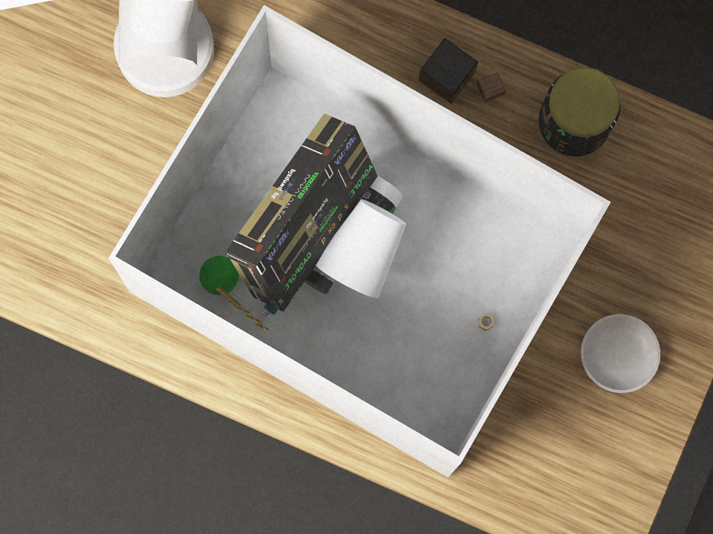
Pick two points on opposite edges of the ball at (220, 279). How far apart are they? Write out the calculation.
Physical size ~ 4.2 cm
Opposite edges: (208, 259), (228, 292)
Size in the image = sqrt((228 - 208)**2 + (292 - 259)**2) = 39 px
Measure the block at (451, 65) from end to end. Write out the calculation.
Physical size ~ 5.6 cm
Opposite edges: (433, 91), (462, 50)
Size in the image = sqrt((462 - 433)**2 + (91 - 50)**2) = 50 px
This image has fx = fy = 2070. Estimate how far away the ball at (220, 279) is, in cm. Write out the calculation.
Depth = focal length * physical size / size in the image = 2070 * 4.2 / 39 = 222.9 cm
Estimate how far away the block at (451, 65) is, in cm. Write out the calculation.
Depth = focal length * physical size / size in the image = 2070 * 5.6 / 50 = 231.8 cm
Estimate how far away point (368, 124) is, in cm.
228.3
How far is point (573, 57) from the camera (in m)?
3.076
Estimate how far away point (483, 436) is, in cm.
223.1
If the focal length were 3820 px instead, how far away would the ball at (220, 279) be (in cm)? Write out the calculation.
Depth = focal length * physical size / size in the image = 3820 * 4.2 / 39 = 411.4 cm
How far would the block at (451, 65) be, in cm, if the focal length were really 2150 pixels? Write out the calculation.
Depth = focal length * physical size / size in the image = 2150 * 5.6 / 50 = 240.8 cm
